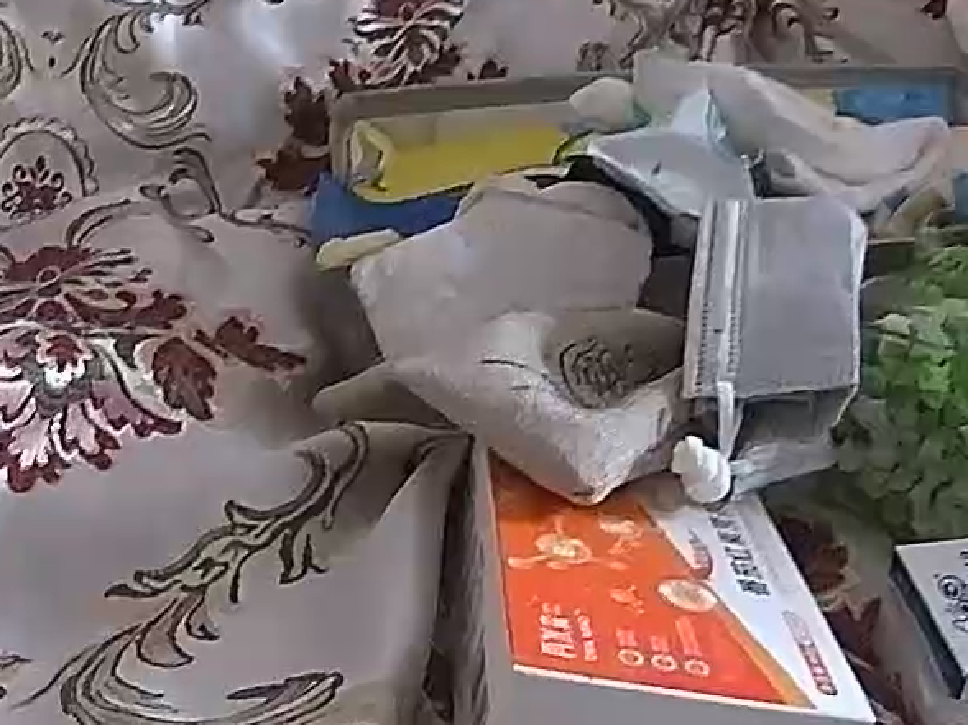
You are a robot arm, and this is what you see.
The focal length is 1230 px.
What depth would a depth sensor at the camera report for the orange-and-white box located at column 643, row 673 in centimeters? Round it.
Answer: roughly 23 cm
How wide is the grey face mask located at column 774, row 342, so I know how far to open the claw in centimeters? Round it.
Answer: roughly 5 cm
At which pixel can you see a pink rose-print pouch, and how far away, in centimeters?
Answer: not in this picture
